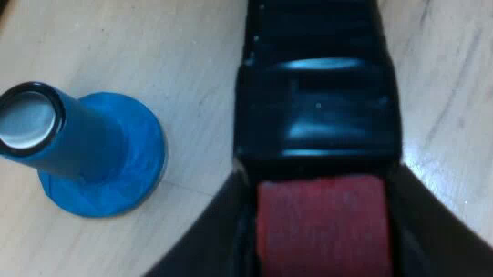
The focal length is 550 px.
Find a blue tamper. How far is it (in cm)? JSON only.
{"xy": [96, 147], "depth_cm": 19.1}
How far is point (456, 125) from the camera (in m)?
0.231
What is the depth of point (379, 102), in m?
0.086
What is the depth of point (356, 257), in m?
0.079
